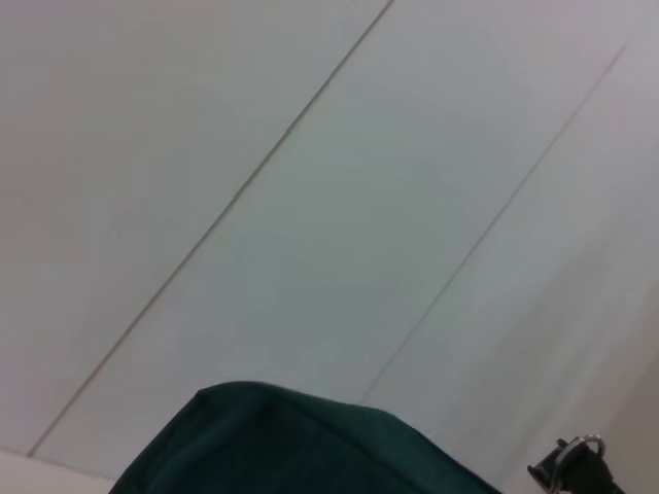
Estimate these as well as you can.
In this picture, how far from the camera is point 656,185?
1: 213.6 inches
2: 464.7 inches
3: 45.1 inches
4: 98.2 inches
Answer: 3
Which object has the greater depth, point 21,73 or point 517,203?
1: point 21,73
2: point 517,203
Answer: 2
In this picture, how far from the camera is point 596,180?
1: 71.1 inches
2: 20.5 inches
3: 38.1 inches
Answer: 3
what is distance of point 451,96 to the camera
1: 12.5 inches
2: 37.8 inches
3: 18.1 inches
4: 26.2 inches
Answer: 4
How far into the scene is point 167,217, counting from the camera?
1: 10.0 inches
2: 19.9 inches
Answer: 2
distance from camera to point 585,71?
1: 74.0 inches
2: 48.6 inches
3: 31.9 inches
Answer: 3
